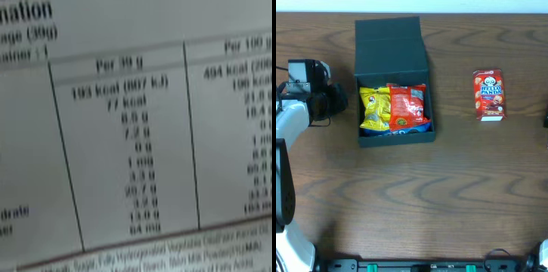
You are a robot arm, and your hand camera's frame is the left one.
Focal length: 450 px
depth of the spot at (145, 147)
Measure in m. I'd estimate 0.074 m.
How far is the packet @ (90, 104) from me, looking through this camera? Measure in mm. Close to 70 mm.
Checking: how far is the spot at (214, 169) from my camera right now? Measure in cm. Approximately 7.7 cm.
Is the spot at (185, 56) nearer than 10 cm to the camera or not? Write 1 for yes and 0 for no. 1
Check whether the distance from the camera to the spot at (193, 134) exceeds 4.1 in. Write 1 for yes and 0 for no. 0
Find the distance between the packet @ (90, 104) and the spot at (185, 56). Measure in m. Just about 0.017 m.
